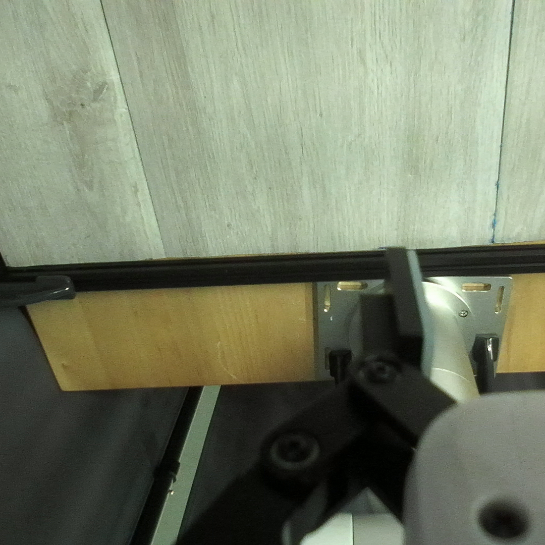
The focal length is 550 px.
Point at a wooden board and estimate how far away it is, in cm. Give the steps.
Location: (315, 105)
Edges: (135, 128), (500, 128)
Apparent size = 500 - 135 = 365 px
True size ≈ 30.4 cm
Depth = focal length · true size / apparent size = 550 · 30.4 / 365 = 45.8 cm
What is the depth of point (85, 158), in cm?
46.9
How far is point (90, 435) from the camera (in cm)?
62.8
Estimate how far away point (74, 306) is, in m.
0.549
